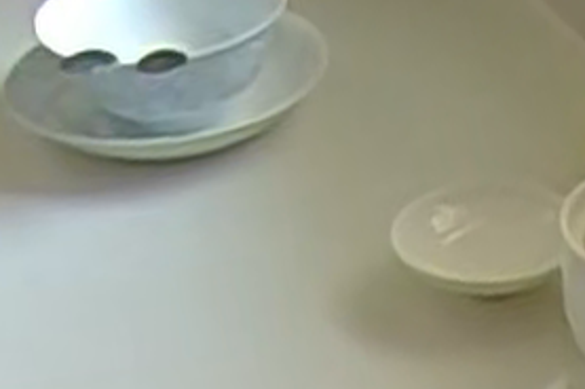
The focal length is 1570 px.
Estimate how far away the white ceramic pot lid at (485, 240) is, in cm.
81.2
